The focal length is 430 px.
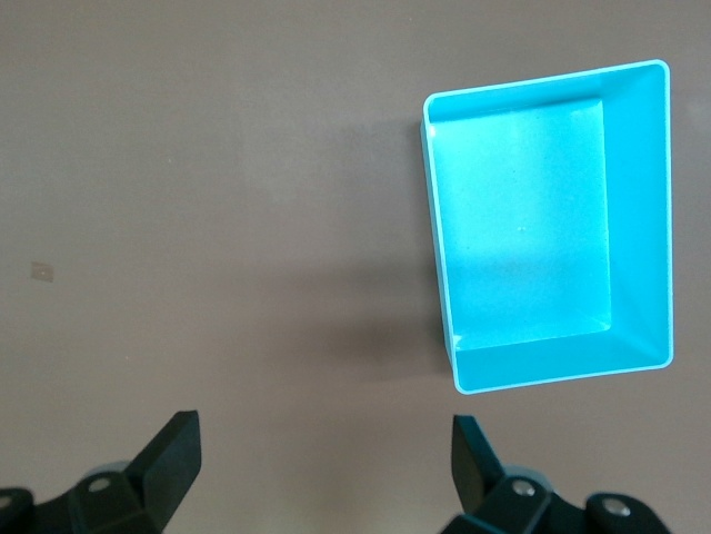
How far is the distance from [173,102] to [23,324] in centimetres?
36.2

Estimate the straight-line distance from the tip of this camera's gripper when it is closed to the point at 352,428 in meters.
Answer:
0.460

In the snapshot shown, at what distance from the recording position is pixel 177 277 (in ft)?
1.841

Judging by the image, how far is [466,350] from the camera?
57.0cm

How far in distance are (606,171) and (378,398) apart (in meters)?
0.412

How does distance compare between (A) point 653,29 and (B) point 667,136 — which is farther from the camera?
(A) point 653,29

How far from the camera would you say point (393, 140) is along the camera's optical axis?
52.8 cm

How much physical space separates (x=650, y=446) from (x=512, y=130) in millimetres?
475

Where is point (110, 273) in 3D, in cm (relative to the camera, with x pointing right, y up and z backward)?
(-32.6, -0.6, -56.1)

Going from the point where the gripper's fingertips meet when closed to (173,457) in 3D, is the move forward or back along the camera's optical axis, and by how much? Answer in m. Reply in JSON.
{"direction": "back", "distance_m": 0.036}

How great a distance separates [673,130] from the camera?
521 mm

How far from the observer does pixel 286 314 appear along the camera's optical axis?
0.568 metres

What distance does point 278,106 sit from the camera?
52.3 cm

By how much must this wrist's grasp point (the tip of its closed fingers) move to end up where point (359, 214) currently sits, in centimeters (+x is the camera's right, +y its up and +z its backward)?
(1.2, 12.9, -38.0)

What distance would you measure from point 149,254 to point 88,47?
0.258 metres

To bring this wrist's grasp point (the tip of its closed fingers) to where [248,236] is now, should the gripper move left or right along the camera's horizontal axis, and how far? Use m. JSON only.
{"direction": "left", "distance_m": 0.130}

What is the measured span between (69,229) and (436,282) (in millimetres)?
480

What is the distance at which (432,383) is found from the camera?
58.1cm

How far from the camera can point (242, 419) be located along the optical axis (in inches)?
23.40

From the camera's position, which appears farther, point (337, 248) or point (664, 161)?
point (337, 248)

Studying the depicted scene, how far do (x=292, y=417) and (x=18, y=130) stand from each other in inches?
20.01

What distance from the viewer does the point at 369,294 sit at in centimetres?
56.1

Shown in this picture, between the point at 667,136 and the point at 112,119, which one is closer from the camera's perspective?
the point at 667,136

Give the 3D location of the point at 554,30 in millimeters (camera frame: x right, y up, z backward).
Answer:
(233, 282, -504)

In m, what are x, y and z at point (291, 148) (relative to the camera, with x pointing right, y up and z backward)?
(-0.082, 0.149, -0.531)
